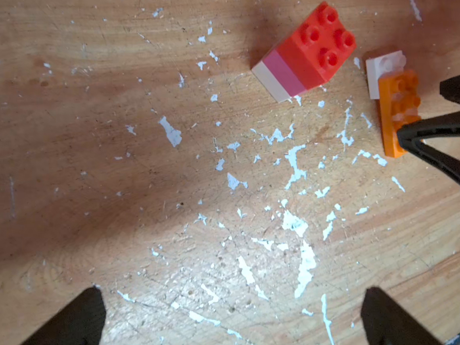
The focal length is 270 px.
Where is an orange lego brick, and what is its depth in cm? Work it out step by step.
Position in the image: (397, 87)
Edge pixels: (380, 115), (417, 112)
Span in the image = √((417 - 380)² + (115 - 112)²) = 37 px
True span ≈ 2.9 cm
Depth = focal length × true span / span in the image = 270 × 2.9 / 37 = 21.2 cm
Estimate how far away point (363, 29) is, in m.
0.229
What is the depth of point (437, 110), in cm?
25.3
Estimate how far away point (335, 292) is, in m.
0.210
